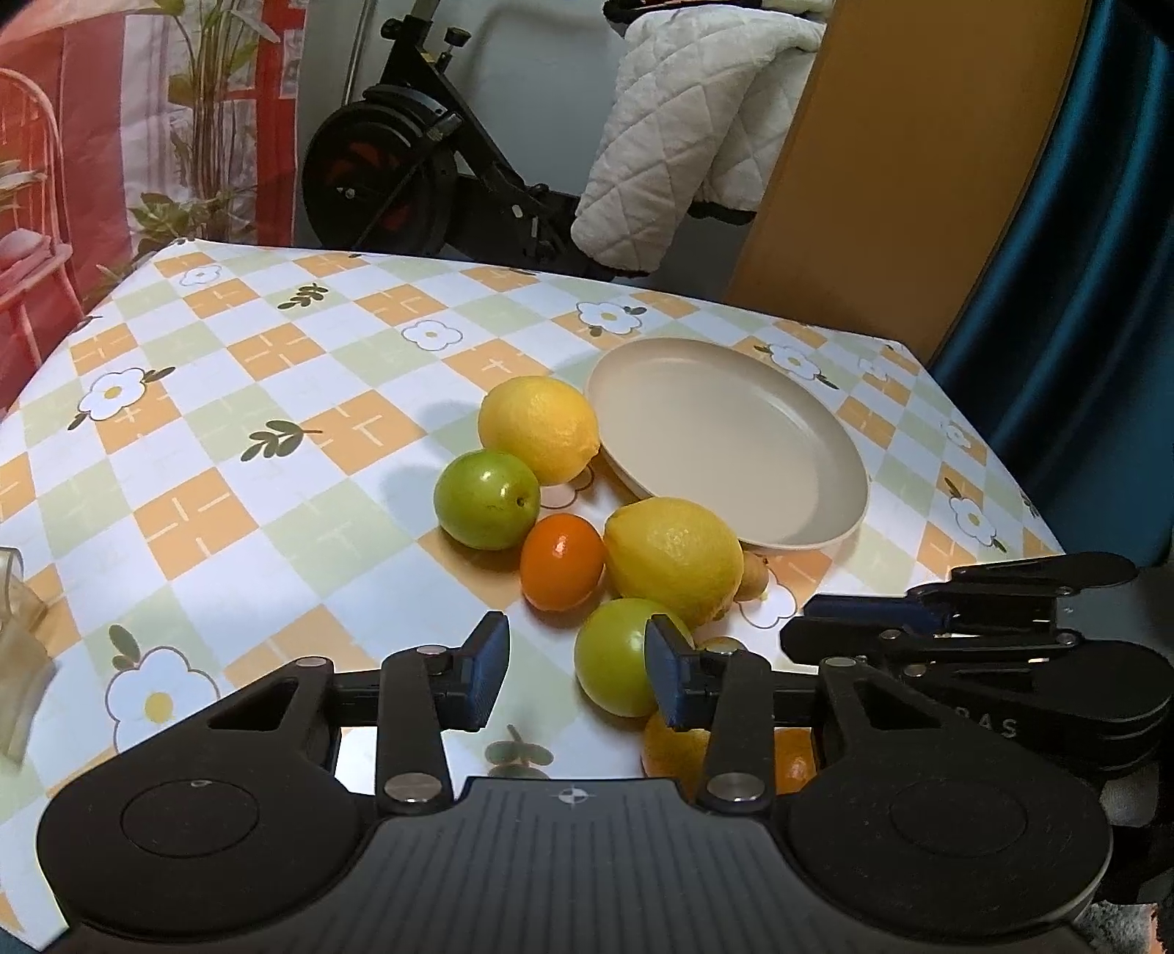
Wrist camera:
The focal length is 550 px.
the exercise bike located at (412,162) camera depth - 98.4 centimeters
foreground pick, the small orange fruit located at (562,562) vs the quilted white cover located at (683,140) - the small orange fruit
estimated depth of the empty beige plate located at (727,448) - 34.8 centimeters
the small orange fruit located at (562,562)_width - 3.6 centimeters
